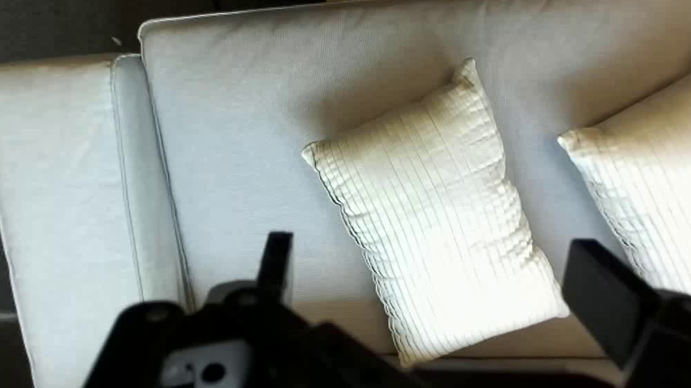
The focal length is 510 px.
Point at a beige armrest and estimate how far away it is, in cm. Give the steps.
Location: (64, 186)
Endpoints: (7, 260), (174, 224)
Size in pixels = √((174 - 7)² + (260 - 224)²) = 171 px
Real size ≈ 27.5 cm
Depth = focal length · real size / size in pixels = 510 · 27.5 / 171 = 82.0 cm
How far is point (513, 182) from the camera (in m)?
0.833
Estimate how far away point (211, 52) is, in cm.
82.0
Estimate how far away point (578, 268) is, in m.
0.151
